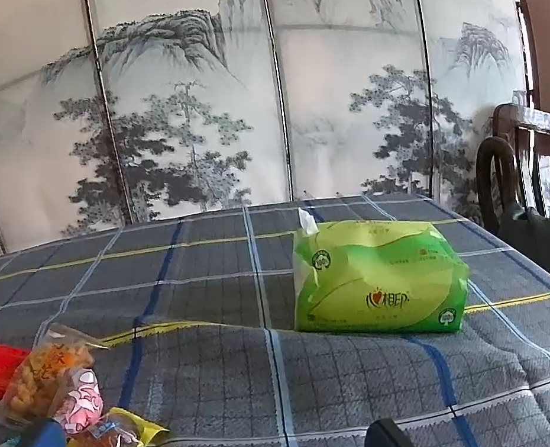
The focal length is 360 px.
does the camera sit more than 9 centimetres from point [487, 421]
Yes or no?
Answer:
yes
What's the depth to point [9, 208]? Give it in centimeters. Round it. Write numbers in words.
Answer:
ninety-five centimetres
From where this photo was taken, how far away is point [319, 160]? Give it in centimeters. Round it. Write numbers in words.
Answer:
one hundred fourteen centimetres
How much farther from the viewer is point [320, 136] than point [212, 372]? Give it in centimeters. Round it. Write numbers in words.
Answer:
ninety centimetres
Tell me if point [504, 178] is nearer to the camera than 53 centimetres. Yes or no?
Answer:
no
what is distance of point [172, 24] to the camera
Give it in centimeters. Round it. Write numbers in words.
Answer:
ninety centimetres
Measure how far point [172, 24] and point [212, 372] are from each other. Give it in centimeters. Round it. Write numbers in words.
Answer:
ninety-nine centimetres
